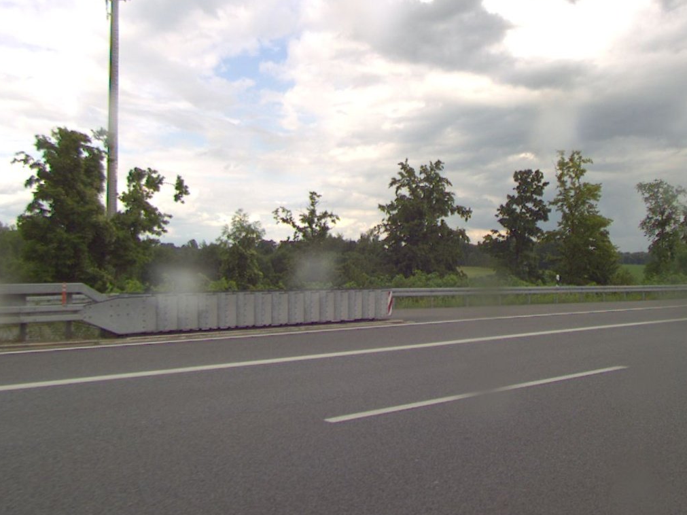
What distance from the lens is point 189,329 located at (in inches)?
610

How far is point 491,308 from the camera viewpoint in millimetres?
25463

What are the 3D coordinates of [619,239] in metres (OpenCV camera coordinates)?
(19.96, -1.25, 48.74)

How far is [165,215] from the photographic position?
3076cm

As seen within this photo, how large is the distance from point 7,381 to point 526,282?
3329 cm

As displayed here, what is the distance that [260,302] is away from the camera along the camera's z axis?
650 inches

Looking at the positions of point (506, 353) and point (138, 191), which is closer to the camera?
point (506, 353)

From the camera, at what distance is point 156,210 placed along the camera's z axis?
1210 inches

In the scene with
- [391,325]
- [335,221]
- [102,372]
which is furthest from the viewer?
[335,221]

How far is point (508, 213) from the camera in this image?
150 ft

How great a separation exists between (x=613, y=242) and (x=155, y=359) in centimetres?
4537

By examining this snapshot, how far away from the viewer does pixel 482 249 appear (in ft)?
150

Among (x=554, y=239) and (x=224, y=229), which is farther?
(x=554, y=239)

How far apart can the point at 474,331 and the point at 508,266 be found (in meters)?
28.3

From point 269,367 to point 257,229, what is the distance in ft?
69.2

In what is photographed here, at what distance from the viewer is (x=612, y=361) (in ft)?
35.6

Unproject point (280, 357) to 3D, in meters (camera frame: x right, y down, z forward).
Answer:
(-1.03, 1.60, 11.15)

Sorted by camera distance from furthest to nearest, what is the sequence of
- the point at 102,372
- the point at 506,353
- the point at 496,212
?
the point at 496,212 → the point at 506,353 → the point at 102,372

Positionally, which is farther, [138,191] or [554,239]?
[554,239]

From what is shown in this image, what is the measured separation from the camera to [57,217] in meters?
28.1

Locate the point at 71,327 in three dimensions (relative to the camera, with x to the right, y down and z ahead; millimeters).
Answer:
(-5635, 1393, 13956)

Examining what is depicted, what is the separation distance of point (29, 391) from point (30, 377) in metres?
0.98

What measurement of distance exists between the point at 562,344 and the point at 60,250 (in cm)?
2328
